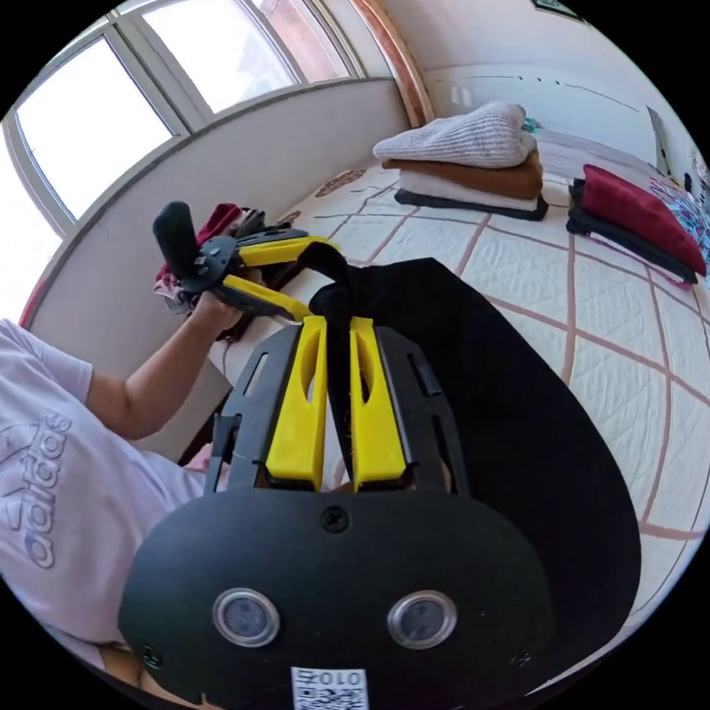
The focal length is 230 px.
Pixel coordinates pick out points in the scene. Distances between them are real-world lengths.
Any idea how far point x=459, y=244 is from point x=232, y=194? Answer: They're about 0.868 m apart.
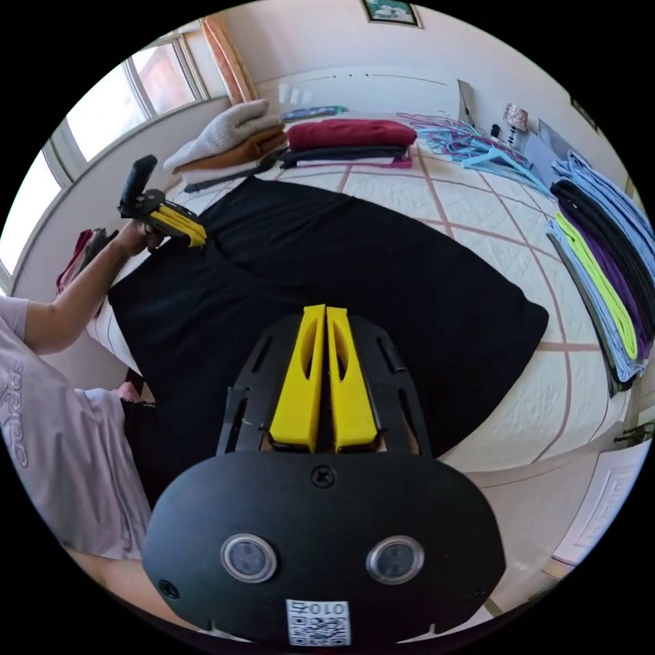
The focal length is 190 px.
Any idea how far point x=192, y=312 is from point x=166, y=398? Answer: They're about 0.128 m apart.
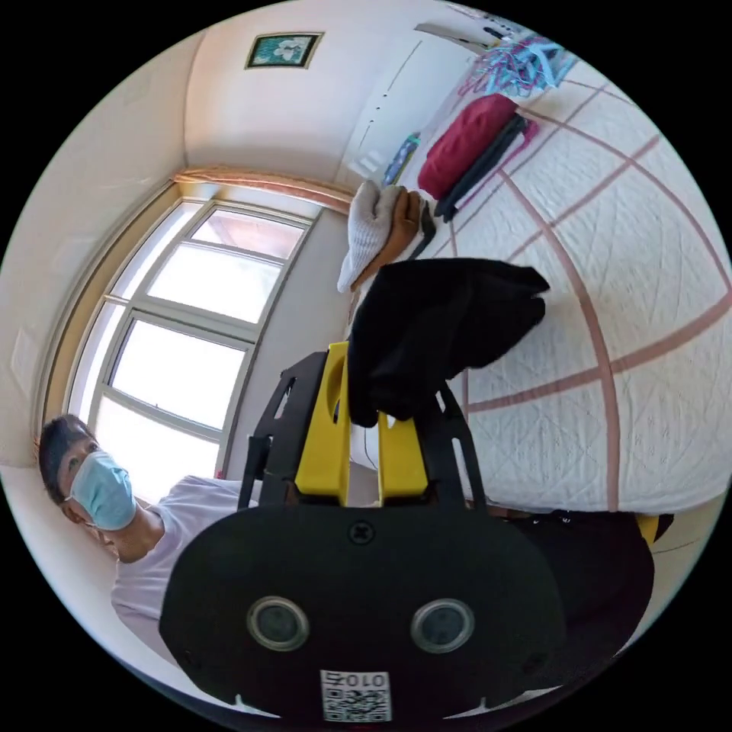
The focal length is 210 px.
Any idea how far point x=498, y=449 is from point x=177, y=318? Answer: They're about 1.834 m apart.
